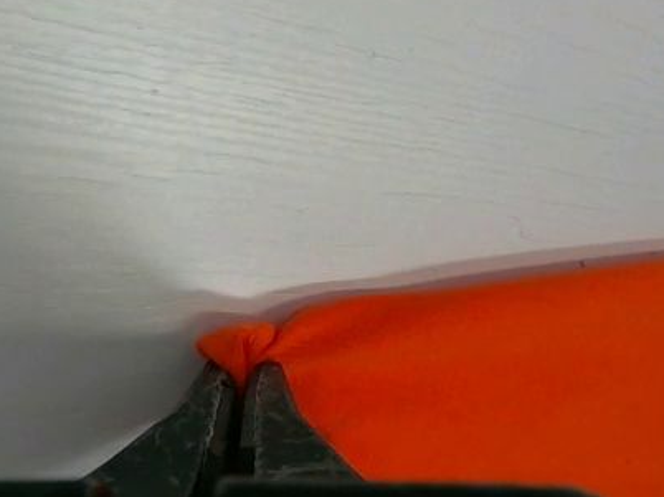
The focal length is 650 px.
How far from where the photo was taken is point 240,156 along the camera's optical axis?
5.44 inches

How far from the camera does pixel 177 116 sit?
129 millimetres

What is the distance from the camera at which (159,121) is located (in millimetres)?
127

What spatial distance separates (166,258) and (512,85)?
10.3cm

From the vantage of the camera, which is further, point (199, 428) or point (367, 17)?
point (367, 17)

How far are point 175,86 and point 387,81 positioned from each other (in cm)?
5.2

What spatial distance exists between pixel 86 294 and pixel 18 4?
54 millimetres

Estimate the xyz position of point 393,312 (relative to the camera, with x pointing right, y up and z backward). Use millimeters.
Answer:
(16, -17, -167)

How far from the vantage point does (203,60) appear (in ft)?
0.42

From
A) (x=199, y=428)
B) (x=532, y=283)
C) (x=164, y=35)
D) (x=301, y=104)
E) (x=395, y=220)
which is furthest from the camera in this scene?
(x=532, y=283)

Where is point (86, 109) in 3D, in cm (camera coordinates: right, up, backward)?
(-4.5, 2.6, -11.9)

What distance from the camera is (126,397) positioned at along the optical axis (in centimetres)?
13.6

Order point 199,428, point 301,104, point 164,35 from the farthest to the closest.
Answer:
point 301,104, point 164,35, point 199,428

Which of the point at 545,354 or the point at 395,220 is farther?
the point at 545,354

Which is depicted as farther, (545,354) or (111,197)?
(545,354)

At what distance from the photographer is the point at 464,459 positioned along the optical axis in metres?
0.20

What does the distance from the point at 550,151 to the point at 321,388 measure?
95 millimetres

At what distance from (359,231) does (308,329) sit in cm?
2.7

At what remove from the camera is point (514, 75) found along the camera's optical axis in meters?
0.18

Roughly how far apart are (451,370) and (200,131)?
9.7 cm

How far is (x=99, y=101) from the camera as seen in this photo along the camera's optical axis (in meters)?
0.12

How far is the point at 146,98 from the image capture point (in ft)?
0.41

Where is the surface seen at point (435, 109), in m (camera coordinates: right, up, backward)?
(0.025, 0.034, -0.165)
